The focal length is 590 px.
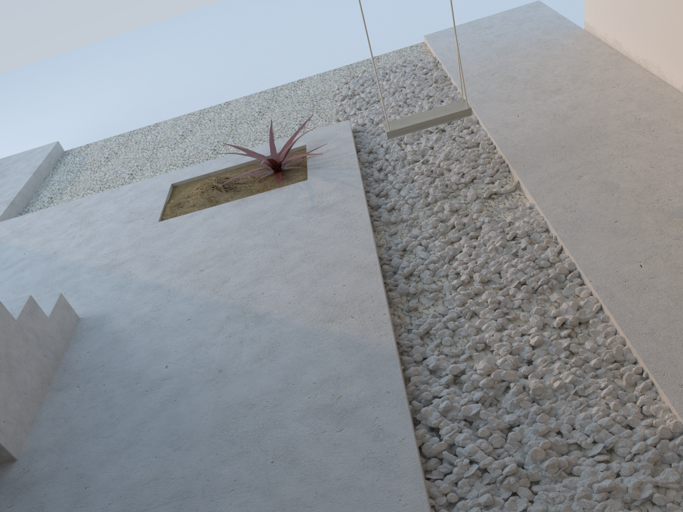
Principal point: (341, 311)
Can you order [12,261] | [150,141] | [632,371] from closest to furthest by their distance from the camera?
[632,371] < [12,261] < [150,141]

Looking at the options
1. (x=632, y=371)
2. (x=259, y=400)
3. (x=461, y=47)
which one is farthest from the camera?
(x=461, y=47)

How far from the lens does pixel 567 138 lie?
336 cm

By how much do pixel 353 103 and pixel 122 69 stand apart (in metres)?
8.11

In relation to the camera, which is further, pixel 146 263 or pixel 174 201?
pixel 174 201

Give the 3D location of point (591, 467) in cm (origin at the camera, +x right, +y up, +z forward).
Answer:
(79, -49, 185)

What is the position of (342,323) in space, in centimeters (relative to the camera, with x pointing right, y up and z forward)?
(0, -5, 256)

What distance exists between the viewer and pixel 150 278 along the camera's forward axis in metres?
3.31

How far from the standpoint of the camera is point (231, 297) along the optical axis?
294 centimetres

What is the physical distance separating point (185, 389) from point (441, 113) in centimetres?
193

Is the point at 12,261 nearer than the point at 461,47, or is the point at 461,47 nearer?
the point at 12,261

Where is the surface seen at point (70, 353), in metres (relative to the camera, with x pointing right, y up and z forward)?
(-1.36, -0.21, 2.95)

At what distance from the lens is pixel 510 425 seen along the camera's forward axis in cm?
205

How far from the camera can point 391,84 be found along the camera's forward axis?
4825mm

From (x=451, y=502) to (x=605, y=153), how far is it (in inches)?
86.2

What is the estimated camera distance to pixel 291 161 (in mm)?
3820

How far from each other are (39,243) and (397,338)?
285cm

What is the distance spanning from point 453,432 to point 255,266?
4.95 feet

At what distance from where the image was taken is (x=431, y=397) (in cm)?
220

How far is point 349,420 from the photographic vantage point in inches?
84.2

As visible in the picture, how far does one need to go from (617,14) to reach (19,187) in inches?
192

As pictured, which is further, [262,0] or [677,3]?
[262,0]

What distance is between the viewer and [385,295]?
2.63 m
